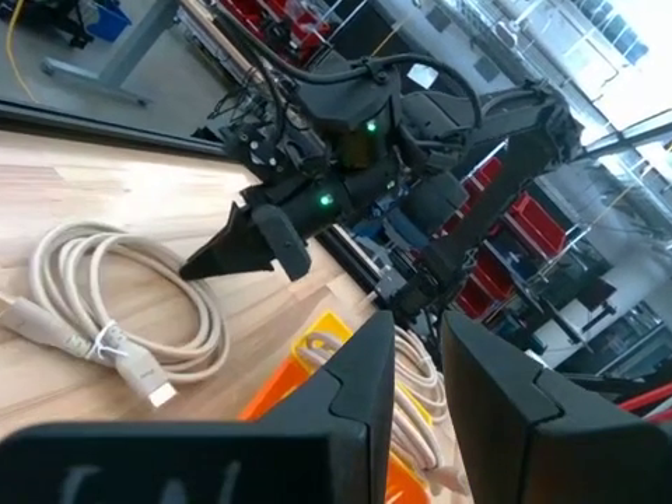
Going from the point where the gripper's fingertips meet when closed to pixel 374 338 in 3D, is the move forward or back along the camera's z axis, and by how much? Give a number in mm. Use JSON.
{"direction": "back", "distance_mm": 20}

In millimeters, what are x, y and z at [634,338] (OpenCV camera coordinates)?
(2590, 747, 3672)

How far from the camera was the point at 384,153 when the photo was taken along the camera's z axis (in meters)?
0.377

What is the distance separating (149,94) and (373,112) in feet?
11.328

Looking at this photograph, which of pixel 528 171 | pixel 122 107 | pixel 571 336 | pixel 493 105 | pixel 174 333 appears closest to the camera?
pixel 174 333

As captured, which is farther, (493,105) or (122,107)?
(122,107)

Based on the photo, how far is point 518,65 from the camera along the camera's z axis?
391.9 cm

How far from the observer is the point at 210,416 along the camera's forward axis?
31.9 cm

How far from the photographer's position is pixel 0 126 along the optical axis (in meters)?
0.387

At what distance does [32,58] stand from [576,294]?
4.032 meters

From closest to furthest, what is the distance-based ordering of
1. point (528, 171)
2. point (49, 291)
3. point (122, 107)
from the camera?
point (49, 291)
point (528, 171)
point (122, 107)

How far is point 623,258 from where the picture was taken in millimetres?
3757

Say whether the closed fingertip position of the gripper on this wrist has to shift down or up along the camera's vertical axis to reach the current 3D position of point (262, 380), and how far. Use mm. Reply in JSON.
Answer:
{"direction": "down", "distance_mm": 89}

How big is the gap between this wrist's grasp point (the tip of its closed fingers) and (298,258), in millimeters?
243

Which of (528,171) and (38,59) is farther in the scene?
(38,59)

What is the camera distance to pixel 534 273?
12.192ft

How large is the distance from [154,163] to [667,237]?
14.377 feet

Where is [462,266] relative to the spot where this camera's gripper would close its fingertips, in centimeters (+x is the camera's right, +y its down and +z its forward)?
(18.6, 0.4, 61.4)

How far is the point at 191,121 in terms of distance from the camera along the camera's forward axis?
357.2 cm

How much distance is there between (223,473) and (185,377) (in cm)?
31.1

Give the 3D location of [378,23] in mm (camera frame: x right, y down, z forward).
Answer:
(390, -2061, 4060)

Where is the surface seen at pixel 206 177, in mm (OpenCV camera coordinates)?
(-172, -100, 626)

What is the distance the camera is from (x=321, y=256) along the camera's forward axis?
0.742m

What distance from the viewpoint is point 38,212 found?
341 millimetres

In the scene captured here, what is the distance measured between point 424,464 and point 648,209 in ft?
14.077

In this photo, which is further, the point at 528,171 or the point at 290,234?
the point at 528,171

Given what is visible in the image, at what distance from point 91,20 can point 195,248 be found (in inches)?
131.05
